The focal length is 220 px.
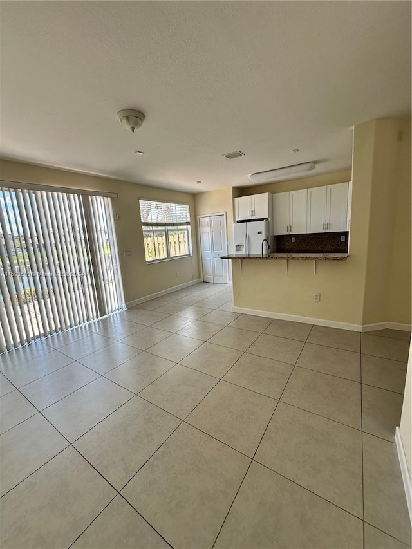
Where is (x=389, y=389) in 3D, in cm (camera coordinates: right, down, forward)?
(161, 100, 192)

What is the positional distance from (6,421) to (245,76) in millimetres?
3366

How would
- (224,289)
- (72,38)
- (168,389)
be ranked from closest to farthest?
(72,38), (168,389), (224,289)

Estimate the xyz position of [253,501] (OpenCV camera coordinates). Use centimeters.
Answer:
(26, 122, 118)

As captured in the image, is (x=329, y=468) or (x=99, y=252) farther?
(x=99, y=252)

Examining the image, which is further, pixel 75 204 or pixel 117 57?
pixel 75 204

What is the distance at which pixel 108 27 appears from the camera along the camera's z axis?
1217 mm

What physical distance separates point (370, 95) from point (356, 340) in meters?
2.61

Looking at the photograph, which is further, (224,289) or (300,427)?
(224,289)

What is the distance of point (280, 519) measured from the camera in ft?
3.60

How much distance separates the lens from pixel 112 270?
14.4 ft

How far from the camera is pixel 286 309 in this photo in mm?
3529

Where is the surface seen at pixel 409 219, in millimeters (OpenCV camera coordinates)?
(2470, -663, 2656)

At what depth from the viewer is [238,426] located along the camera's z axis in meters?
1.65

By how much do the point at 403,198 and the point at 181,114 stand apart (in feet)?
9.04

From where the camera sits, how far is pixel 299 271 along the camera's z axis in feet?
10.9

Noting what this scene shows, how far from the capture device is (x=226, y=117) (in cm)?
221

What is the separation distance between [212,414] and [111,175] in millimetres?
4136

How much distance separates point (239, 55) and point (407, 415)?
252 centimetres

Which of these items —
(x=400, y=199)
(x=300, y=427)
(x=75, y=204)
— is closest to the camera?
(x=300, y=427)

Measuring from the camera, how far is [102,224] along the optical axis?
13.6 feet

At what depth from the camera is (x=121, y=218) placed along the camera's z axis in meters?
4.48

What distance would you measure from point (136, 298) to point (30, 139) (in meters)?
3.26
